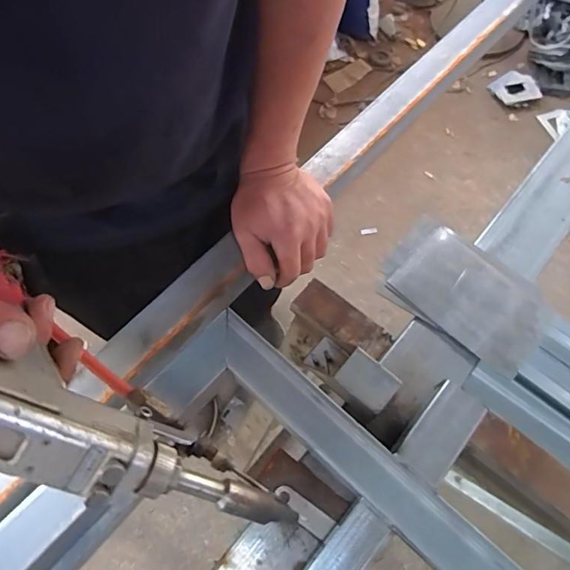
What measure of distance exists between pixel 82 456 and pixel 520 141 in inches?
71.96

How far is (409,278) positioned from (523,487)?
259 mm

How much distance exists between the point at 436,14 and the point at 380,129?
1.751 m

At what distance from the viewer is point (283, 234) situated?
431 mm

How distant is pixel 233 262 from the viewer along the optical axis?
1.487 feet

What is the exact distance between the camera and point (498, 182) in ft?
5.105

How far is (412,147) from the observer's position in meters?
1.599

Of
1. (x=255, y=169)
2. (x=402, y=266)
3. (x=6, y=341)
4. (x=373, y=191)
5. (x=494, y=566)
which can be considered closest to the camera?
(x=6, y=341)

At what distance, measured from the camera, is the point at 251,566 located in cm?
37.2

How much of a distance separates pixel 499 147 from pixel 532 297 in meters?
1.375

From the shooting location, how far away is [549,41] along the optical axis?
5.863ft

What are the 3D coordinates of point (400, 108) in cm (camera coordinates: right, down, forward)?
(14.7, -22.3, 55.3)

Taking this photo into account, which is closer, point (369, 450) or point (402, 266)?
point (369, 450)

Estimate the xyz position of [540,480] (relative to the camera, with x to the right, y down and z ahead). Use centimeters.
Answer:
(27.6, 21.1, 47.1)

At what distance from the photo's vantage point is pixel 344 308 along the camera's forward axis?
1.810ft

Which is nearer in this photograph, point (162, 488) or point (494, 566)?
point (162, 488)

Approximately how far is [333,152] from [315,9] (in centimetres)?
19.1

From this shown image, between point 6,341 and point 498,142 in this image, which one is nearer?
point 6,341

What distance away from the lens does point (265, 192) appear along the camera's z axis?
0.433m

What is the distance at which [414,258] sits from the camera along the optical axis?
49.0 cm

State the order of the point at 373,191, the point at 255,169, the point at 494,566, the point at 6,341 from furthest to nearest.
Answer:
1. the point at 373,191
2. the point at 255,169
3. the point at 494,566
4. the point at 6,341

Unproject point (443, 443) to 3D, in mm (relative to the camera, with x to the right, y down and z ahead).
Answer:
(127, 128, 351)
